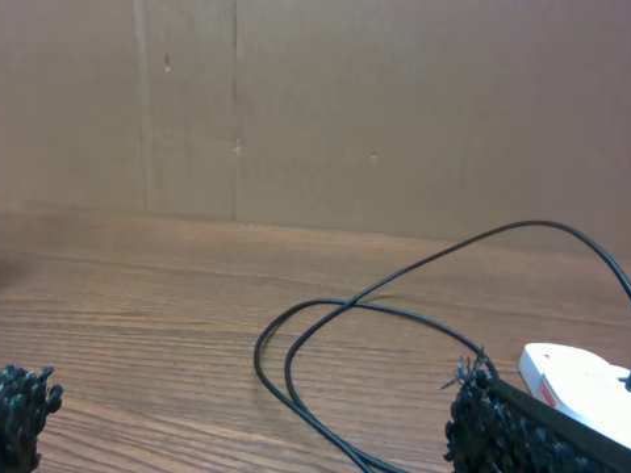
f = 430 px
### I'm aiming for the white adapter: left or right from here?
Right

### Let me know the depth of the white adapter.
Approximately 28.5 centimeters

